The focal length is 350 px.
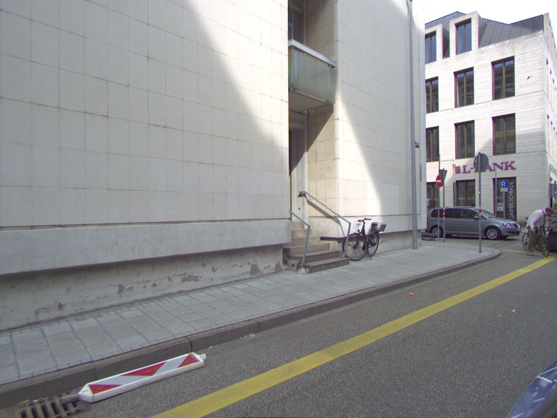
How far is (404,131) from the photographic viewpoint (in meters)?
12.0

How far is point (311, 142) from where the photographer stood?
9.78 metres

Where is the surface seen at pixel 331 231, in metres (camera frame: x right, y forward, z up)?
(1.43, 9.32, -0.59)

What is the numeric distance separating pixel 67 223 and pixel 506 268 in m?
9.59

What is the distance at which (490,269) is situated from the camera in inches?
345

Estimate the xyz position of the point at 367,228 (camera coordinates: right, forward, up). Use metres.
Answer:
(2.56, 10.03, -0.54)

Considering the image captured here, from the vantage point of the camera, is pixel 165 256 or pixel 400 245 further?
pixel 400 245

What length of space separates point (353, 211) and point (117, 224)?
6.42 meters

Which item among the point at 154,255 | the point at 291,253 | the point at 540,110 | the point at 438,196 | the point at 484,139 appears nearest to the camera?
the point at 154,255

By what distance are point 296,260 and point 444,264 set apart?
158 inches

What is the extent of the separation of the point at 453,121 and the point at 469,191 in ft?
23.5

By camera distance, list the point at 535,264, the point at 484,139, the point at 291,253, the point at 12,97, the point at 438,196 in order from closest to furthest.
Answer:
the point at 12,97, the point at 291,253, the point at 535,264, the point at 484,139, the point at 438,196

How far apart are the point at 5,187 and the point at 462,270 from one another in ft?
30.4

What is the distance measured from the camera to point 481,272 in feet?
27.2

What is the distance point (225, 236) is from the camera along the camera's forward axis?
6.38 metres

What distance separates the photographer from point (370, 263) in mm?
8763

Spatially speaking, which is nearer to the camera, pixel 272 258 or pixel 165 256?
pixel 165 256

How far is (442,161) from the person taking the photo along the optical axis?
26151mm

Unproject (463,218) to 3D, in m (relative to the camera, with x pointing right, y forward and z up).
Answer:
(9.51, 17.99, -0.49)

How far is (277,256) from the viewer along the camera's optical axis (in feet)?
25.0

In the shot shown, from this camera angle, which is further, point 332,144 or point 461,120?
point 461,120

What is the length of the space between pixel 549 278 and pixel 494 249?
4842 millimetres

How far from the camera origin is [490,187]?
78.9ft
